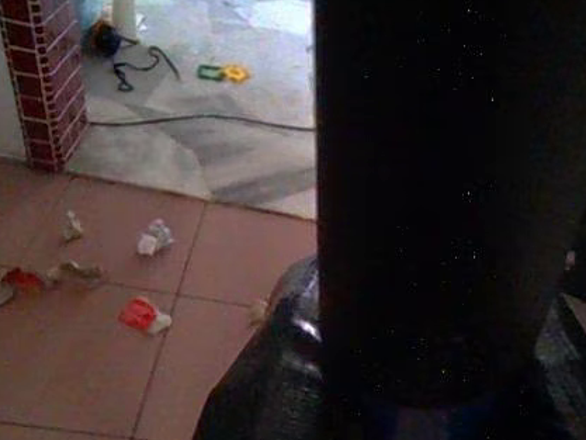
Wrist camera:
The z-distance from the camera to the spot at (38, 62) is 43 inches.
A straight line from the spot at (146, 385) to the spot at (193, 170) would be 22 inches long.
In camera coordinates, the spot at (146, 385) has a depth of 36 inches.
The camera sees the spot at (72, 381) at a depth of 36 inches.
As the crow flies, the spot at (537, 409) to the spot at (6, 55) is 47 inches.
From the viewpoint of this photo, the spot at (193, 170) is 53 inches away.
